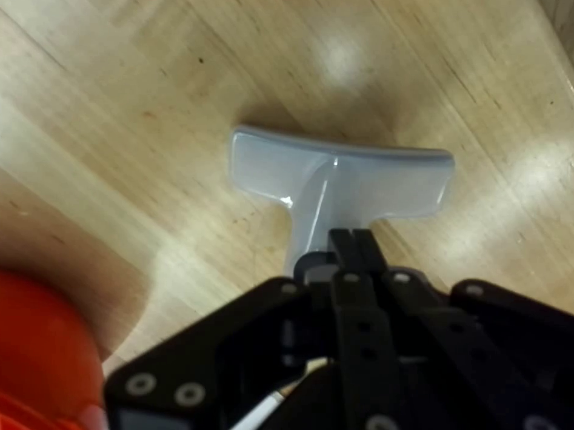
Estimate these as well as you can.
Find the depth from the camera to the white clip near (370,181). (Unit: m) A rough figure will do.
0.18 m
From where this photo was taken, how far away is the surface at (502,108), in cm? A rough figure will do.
19 cm
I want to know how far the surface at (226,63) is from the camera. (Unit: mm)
175 mm
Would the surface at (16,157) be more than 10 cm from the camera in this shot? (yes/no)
yes
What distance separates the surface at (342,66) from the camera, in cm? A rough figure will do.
18 cm
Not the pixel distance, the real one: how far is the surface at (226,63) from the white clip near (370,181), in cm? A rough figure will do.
7 cm
